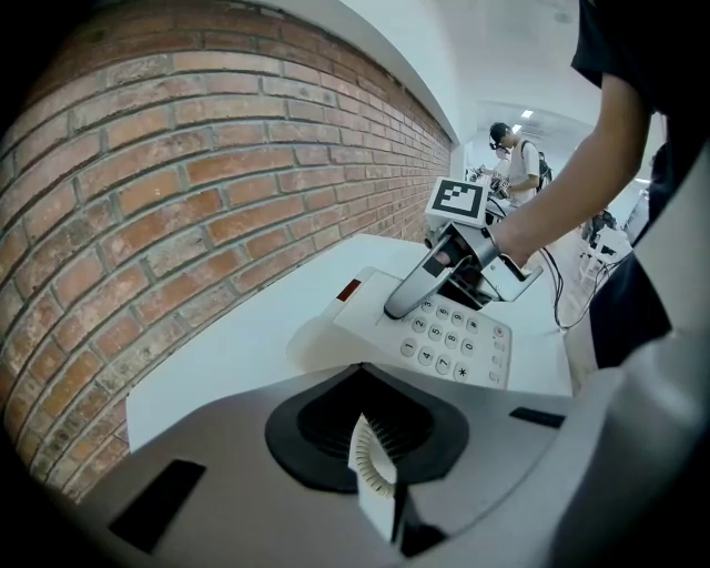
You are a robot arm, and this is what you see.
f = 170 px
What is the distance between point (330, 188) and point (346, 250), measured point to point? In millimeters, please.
194 mm
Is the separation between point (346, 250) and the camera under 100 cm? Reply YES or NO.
YES
